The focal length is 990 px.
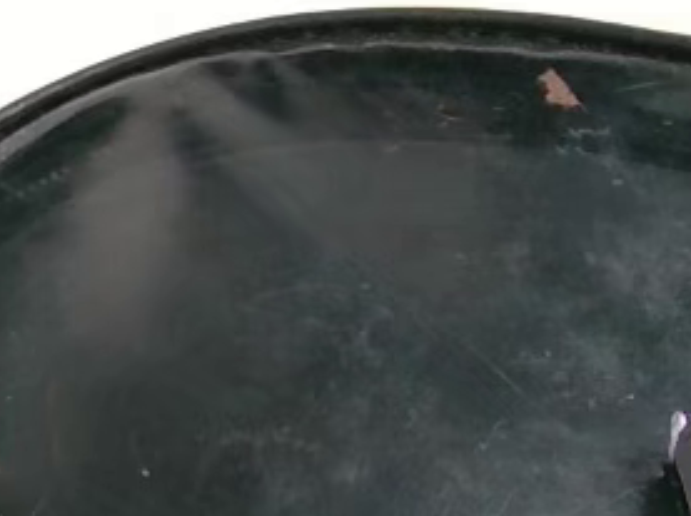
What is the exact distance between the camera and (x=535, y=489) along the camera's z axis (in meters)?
0.106

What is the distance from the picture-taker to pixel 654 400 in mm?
115

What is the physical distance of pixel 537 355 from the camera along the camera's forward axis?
118 millimetres

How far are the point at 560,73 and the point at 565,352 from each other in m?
0.042

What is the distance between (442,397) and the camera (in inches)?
4.45

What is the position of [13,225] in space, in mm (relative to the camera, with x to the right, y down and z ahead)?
(-41, -4, 120)

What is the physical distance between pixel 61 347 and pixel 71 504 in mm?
20

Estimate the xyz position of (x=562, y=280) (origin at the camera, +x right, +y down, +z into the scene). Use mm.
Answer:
(26, 3, 126)

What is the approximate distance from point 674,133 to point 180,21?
74 millimetres

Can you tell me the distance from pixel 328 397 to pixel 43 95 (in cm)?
5.3

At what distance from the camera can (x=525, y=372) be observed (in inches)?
4.57

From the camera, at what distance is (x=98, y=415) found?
0.356 ft

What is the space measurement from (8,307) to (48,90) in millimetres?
30

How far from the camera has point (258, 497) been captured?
0.102 metres

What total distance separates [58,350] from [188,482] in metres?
0.024

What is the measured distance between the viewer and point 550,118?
13.9 cm

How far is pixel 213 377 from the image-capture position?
113 millimetres

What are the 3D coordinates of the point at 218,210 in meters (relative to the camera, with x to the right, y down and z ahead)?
(-0.017, -0.006, 0.128)
